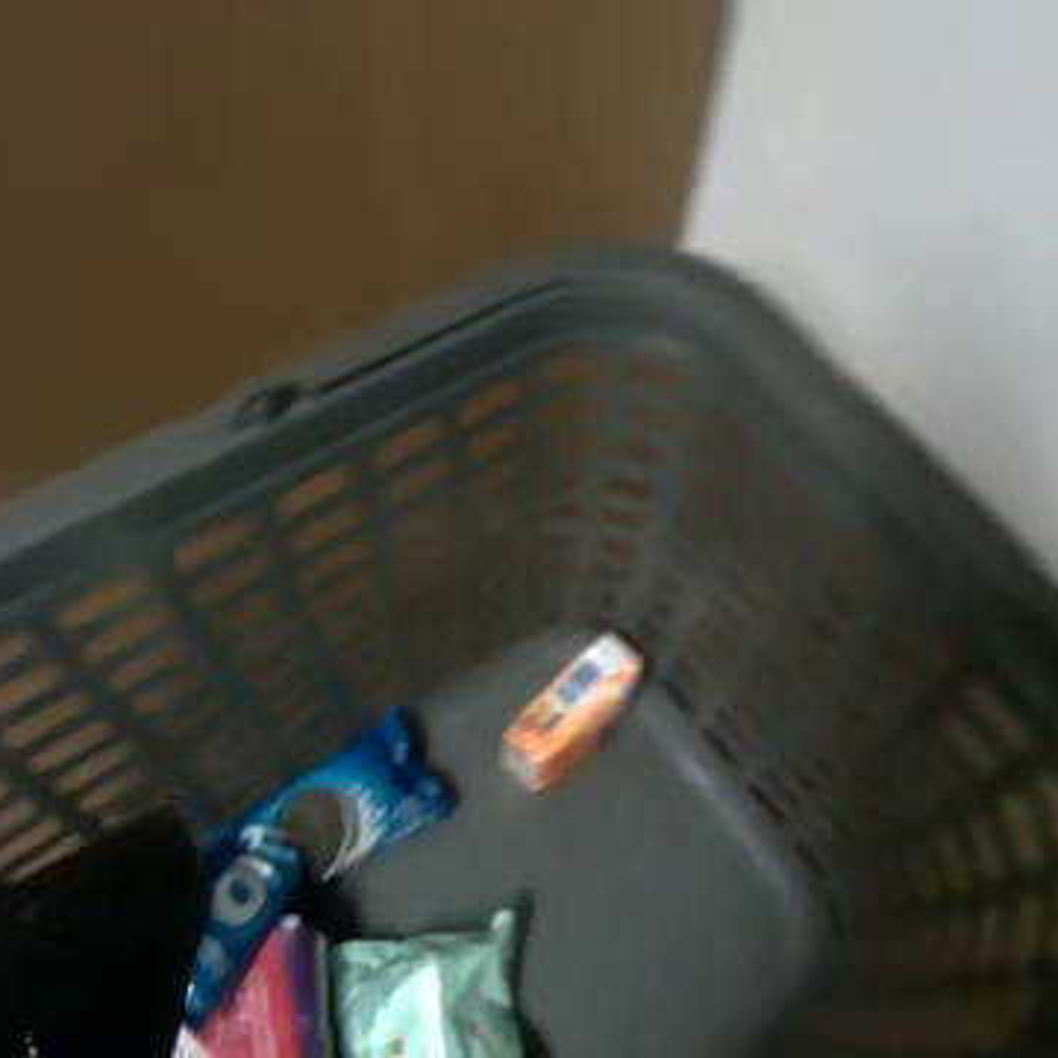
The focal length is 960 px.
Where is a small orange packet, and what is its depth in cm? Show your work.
Pixel: (574, 709)
Edge pixels: (511, 775), (636, 651)
Span in pixels = sqrt((636 - 511)^2 + (775 - 651)^2) = 176 px
True span ≈ 9.0 cm
Depth = focal length * true span / span in pixels = 960 * 9.0 / 176 = 49.1 cm
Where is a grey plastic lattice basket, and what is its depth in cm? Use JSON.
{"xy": [674, 371], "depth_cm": 38.1}
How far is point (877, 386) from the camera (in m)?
0.598
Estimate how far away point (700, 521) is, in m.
0.416
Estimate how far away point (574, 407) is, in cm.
40.7
